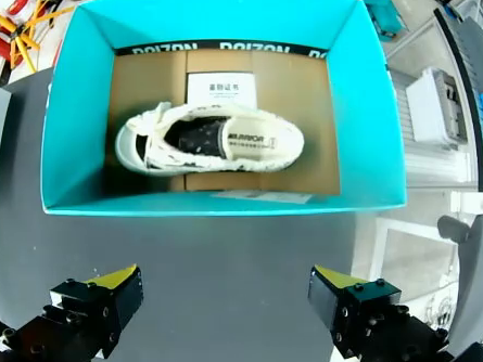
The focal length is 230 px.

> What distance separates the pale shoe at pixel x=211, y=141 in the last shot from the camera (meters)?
about 0.265 m
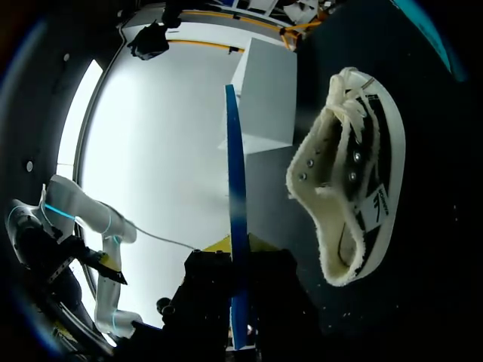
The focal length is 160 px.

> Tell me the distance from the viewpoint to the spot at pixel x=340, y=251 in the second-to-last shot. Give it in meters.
about 0.358 m
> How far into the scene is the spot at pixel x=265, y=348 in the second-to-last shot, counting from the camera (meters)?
about 0.344 m
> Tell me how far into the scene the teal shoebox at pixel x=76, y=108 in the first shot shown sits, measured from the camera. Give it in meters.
about 0.238 m
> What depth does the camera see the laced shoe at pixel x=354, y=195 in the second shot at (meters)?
about 0.099 m
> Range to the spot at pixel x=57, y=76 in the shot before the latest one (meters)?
about 0.189 m
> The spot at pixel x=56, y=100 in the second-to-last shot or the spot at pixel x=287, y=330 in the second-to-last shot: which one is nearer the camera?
the spot at pixel x=56, y=100 in the second-to-last shot
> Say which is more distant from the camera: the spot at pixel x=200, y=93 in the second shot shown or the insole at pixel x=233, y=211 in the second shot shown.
the spot at pixel x=200, y=93 in the second shot shown
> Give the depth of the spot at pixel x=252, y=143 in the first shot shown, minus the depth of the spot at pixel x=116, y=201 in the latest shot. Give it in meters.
-0.985 m
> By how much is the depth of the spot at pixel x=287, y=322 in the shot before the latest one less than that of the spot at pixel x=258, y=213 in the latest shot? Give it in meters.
0.166 m
